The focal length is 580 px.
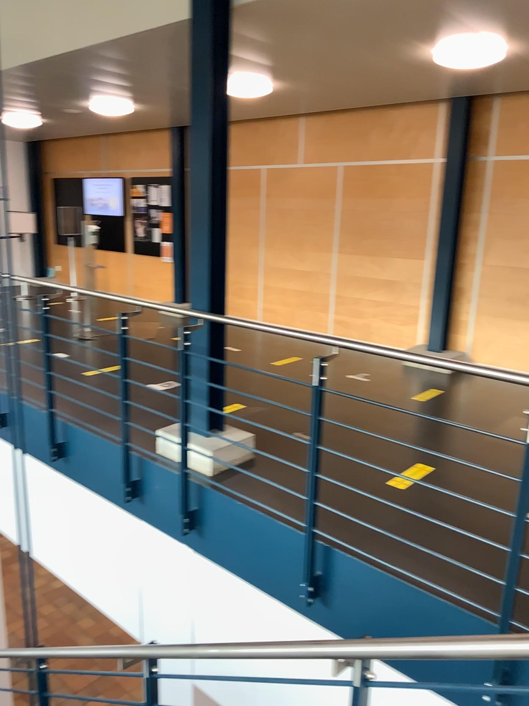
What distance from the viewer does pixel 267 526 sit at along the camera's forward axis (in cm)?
299

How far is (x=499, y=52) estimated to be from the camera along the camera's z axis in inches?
147

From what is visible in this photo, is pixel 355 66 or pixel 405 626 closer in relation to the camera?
pixel 405 626

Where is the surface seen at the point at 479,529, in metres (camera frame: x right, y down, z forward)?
(1.04, 0.88, 2.81)

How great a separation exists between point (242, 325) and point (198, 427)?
764mm

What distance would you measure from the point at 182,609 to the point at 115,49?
383 centimetres

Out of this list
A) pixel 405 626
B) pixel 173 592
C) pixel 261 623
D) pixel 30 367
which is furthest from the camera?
pixel 173 592

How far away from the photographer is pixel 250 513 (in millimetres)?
3064

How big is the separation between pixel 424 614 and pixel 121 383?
2126mm

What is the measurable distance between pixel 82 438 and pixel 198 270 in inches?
59.6

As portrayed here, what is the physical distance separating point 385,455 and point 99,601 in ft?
7.75

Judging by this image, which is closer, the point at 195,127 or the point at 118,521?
the point at 195,127

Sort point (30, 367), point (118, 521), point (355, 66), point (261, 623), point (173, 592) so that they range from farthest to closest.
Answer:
point (355, 66) → point (118, 521) → point (173, 592) → point (261, 623) → point (30, 367)

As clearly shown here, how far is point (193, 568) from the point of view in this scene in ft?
11.4

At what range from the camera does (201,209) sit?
3.37 m

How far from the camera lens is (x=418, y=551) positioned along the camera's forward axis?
2674mm

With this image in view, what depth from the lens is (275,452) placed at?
12.0ft

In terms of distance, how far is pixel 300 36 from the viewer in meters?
3.57

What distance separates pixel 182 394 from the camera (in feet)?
10.7

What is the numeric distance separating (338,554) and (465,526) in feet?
2.13

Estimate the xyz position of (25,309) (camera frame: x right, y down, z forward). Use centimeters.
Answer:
(-106, -16, 260)

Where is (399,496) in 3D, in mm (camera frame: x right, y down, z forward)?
(724, 803, 3111)
